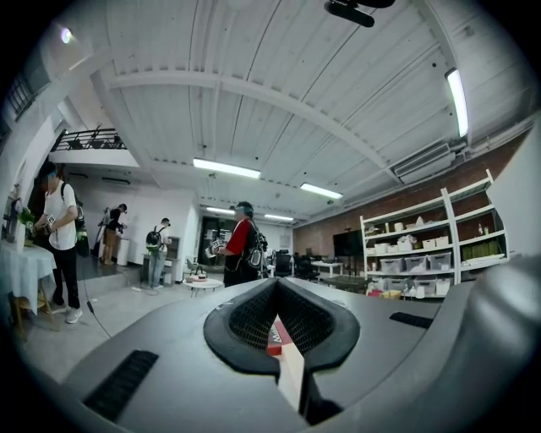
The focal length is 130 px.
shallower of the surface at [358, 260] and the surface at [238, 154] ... the surface at [238, 154]
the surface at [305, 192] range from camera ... 12 feet
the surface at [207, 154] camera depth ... 7 feet
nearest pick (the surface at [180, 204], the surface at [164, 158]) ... the surface at [164, 158]
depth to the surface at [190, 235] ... 12 feet
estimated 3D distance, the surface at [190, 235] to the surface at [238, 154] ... 10 feet
